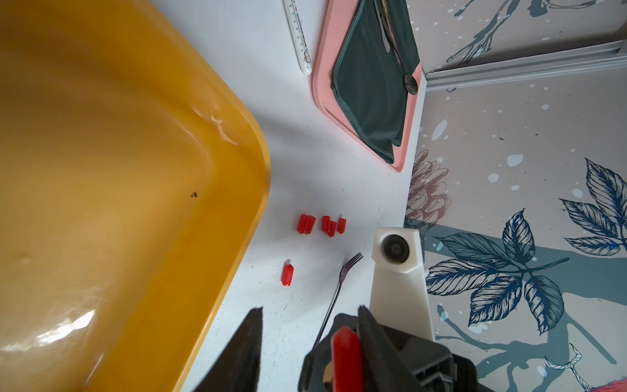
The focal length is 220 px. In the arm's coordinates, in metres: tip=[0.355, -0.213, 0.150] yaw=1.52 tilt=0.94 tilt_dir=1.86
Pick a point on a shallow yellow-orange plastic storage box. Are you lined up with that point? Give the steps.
Shallow yellow-orange plastic storage box: pixel (136, 158)
Going straight down, the gripper lands at: (185, 242)
Offset right in the image ≈ -0.021 m
Offset up in the image ≈ 0.060 m
Image right, in the arm's axes = (cos(yaw), sin(yaw)) = (cos(1.52), sin(1.52)) = (0.051, 0.999)
Image up, in the arm's axes = (-sin(yaw), cos(yaw)) = (-0.999, 0.051)
Move = offset right × image right + offset up × image up = -0.021 × (0.051, 0.999) + 0.060 × (-0.999, 0.051) = (-0.061, -0.018) m
New position = tip + move = (0.355, -0.213) + (-0.061, -0.018) = (0.294, -0.231) m
Distance to move = √((-0.061)² + (-0.018)²) = 0.064 m
Lined up (within 0.02 m)? 0.064 ≥ 0.02, so no
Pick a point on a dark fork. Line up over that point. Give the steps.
Dark fork: pixel (358, 256)
Going straight down, the gripper lands at: (185, 242)
Offset right in the image ≈ 0.303 m
Offset up in the image ≈ -0.131 m
Image right, in the arm's axes = (cos(yaw), sin(yaw)) = (cos(1.52), sin(1.52)) = (0.051, 0.999)
Image up, in the arm's axes = (-sin(yaw), cos(yaw)) = (-0.999, 0.051)
Move = offset right × image right + offset up × image up = 0.303 × (0.051, 0.999) + (-0.131) × (-0.999, 0.051) = (0.146, 0.296) m
New position = tip + move = (0.355, -0.213) + (0.146, 0.296) = (0.501, 0.083) m
Distance to move = √(0.146² + 0.296²) = 0.330 m
Already lined up (within 0.02 m)? 0.330 ≥ 0.02, so no
